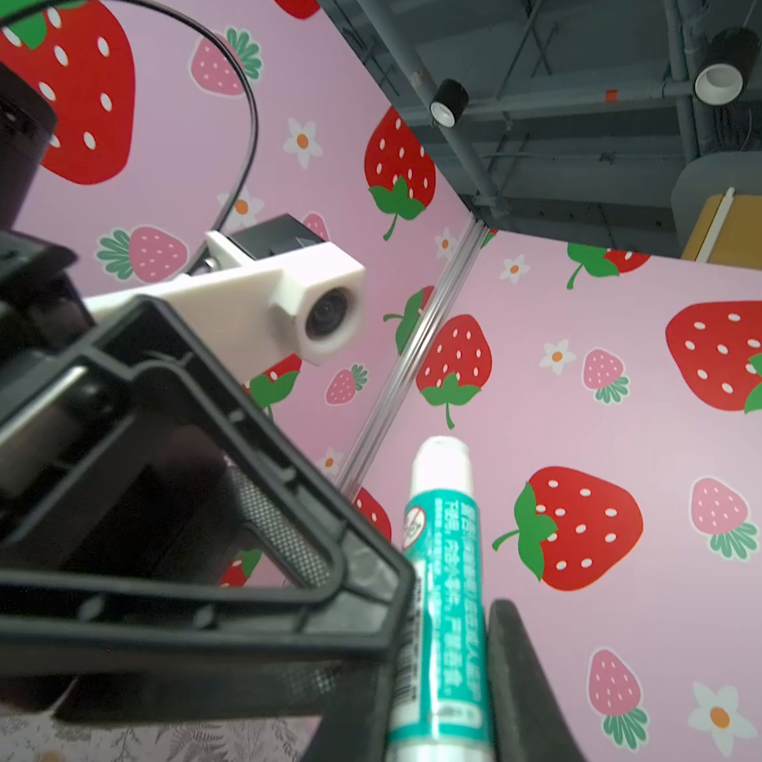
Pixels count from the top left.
need width of the small white cap at pixel x=443, y=462
Use a full sentence.
The width of the small white cap at pixel x=443, y=462 is 0.016 metres.
Out of the small white cap at pixel x=443, y=462 and the glue stick, which is closer in? Use a full sentence.
In the comparison between the small white cap at pixel x=443, y=462 and the glue stick, the closer to the camera is the glue stick.
In the actual world, the glue stick at pixel x=439, y=719 is how far from the small white cap at pixel x=443, y=462? Use a full sentence.
The small white cap at pixel x=443, y=462 lies at a distance from the glue stick at pixel x=439, y=719 of about 0.058 metres.
